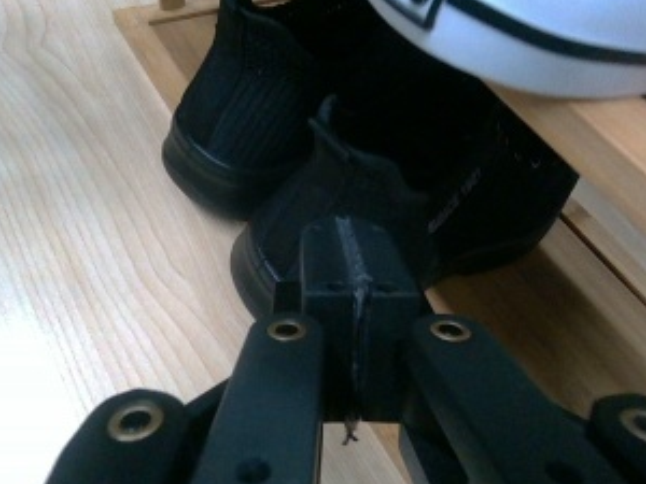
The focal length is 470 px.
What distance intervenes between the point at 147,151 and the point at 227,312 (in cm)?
12.5

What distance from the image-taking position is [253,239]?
0.743 ft

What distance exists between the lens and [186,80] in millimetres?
327

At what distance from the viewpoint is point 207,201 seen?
255mm

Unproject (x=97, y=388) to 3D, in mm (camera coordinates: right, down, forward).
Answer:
(-109, 71, 220)

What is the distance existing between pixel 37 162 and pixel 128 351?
138 mm

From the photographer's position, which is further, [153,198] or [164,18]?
[164,18]

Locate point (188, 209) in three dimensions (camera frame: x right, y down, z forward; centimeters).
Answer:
(-8.3, -2.0, 28.4)

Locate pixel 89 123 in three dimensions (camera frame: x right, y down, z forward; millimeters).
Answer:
(-156, -79, 301)

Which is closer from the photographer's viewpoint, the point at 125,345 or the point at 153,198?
the point at 125,345

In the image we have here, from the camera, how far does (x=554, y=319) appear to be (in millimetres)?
301

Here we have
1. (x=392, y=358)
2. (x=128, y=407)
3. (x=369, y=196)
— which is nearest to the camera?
(x=128, y=407)

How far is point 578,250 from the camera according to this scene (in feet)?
1.114

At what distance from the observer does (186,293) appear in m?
0.256

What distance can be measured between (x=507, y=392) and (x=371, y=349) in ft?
0.084

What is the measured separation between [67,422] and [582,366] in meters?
0.283

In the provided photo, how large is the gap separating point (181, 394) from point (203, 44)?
10.45 inches

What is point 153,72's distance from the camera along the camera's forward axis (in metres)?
0.327

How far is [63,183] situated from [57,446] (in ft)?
0.493

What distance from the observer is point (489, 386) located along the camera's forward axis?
6.2 cm

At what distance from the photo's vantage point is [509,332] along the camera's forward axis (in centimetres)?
28.7

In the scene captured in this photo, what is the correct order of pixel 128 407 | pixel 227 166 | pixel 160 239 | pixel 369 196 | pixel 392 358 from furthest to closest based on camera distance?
pixel 160 239 > pixel 227 166 > pixel 369 196 > pixel 392 358 > pixel 128 407
